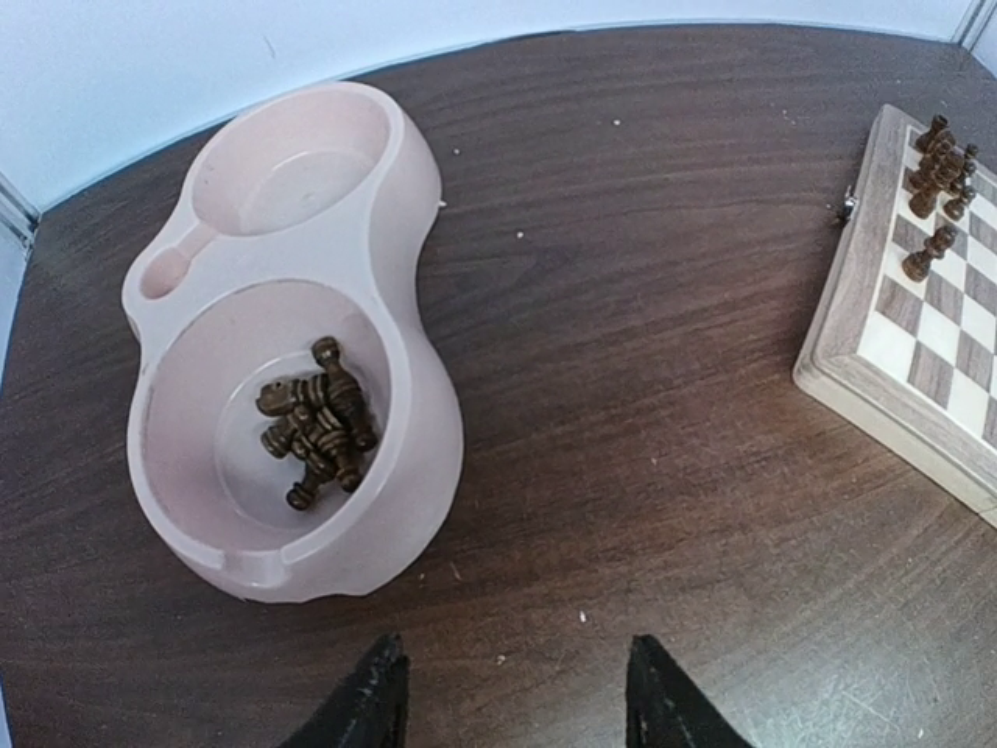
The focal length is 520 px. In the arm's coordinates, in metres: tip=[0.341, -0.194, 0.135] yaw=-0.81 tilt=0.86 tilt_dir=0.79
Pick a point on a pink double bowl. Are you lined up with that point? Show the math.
Pink double bowl: at (421, 391)
Where the gripper would land if lowered vertically: (525, 638)
Offset right in the image ≈ -0.039 m
Offset up in the image ≈ 0.091 m
Image right, in the arm's axes = (cos(yaw), sin(yaw)) = (cos(-0.81), sin(-0.81)) = (0.689, -0.724)
Image up, in the arm's axes = (-sin(yaw), cos(yaw)) = (0.724, 0.689)
Move = offset right · image right + offset up · image up = -0.039 · (0.689, -0.724) + 0.091 · (0.724, 0.689) = (0.039, 0.091) m
Target = tip + move = (0.341, -0.194) + (0.039, 0.091) = (0.380, -0.103) m
Distance to move = √(0.039² + 0.091²) = 0.099 m
Lined up (within 0.02 m)? 0.099 ≥ 0.02, so no
